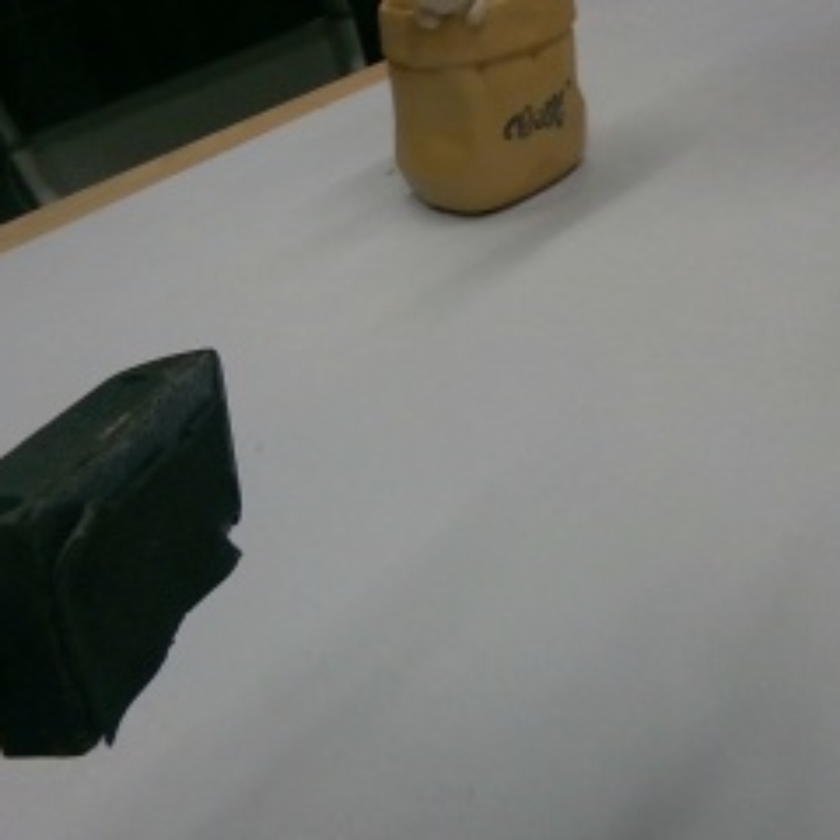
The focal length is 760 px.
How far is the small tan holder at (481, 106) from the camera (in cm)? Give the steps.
Actual size ~ 7.8 cm
Opposite edges: (392, 112), (580, 92)
Size in the image = sqrt((580 - 392)**2 + (112 - 92)**2) = 189 px
Distance = focal length * actual size / size in the image = 760 * 7.8 / 189 = 31.4 cm
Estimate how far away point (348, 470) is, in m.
0.218
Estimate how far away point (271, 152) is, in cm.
42.0
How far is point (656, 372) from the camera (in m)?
0.228
